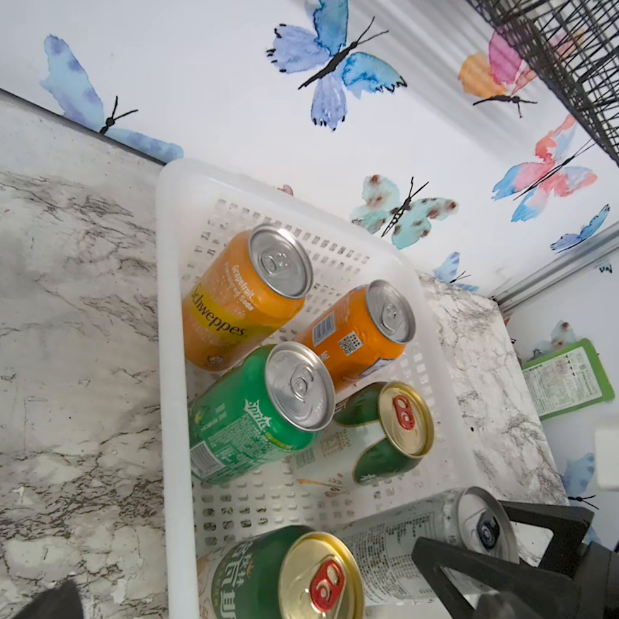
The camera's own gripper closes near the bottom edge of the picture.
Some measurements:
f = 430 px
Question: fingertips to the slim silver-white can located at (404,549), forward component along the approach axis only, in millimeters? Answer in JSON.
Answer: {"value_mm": 114}

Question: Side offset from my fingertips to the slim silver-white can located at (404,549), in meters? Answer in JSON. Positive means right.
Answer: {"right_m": 0.075}

